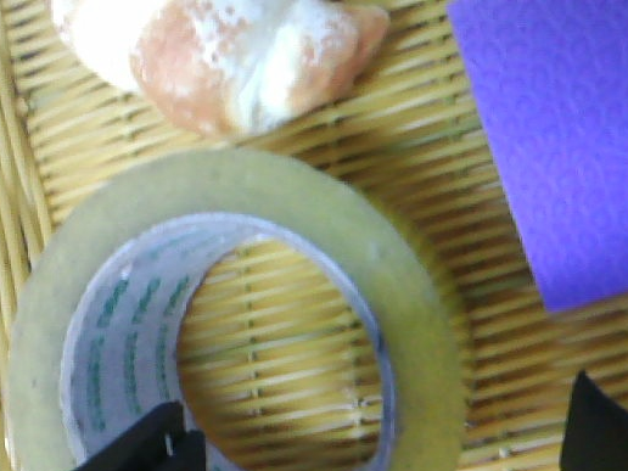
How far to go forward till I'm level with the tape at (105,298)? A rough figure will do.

roughly 0.04 metres

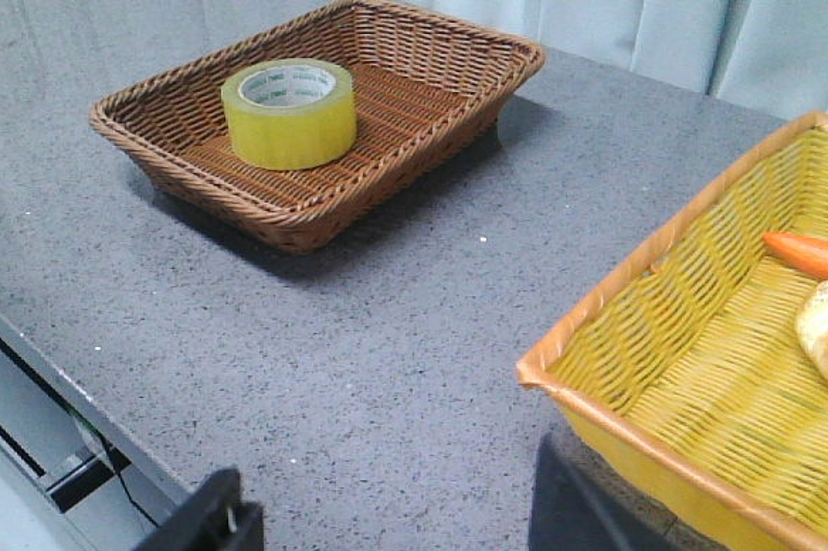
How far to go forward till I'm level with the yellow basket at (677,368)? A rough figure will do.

roughly 0.29 metres

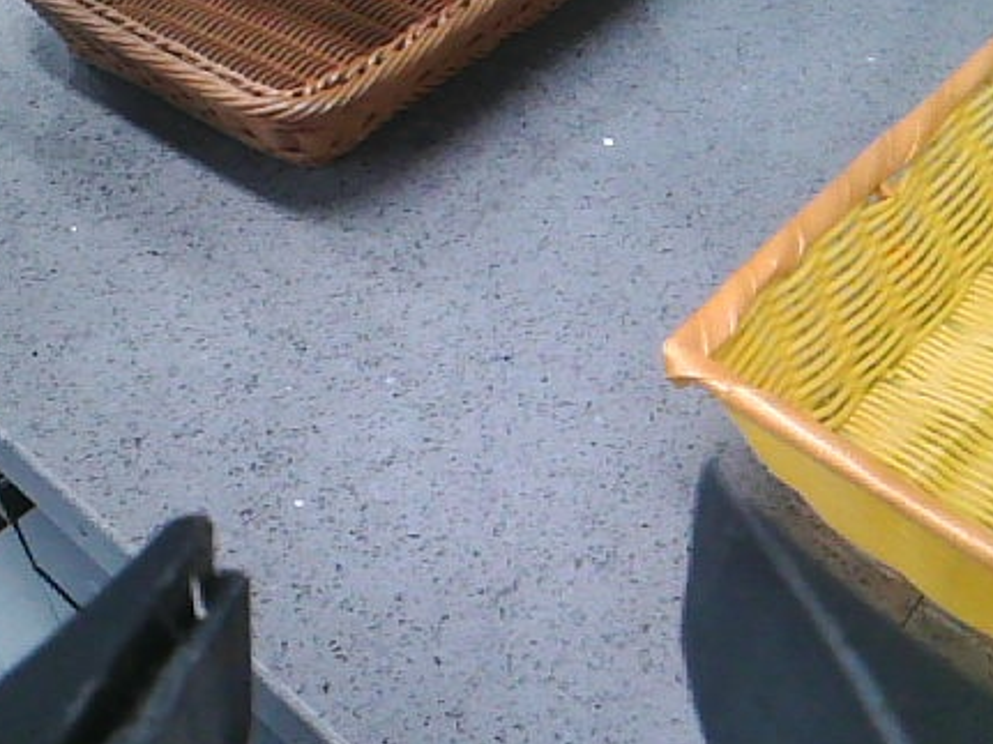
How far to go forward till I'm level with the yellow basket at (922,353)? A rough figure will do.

roughly 0.29 metres

